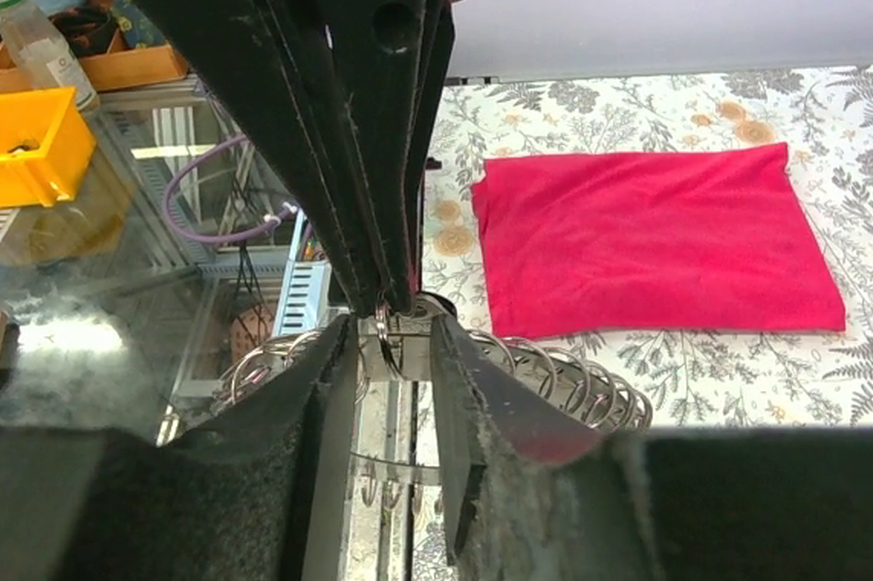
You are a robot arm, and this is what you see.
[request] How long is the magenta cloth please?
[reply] roughly 295 millimetres
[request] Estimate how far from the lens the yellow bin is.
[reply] roughly 718 millimetres
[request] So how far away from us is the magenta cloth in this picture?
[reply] roughly 546 millimetres
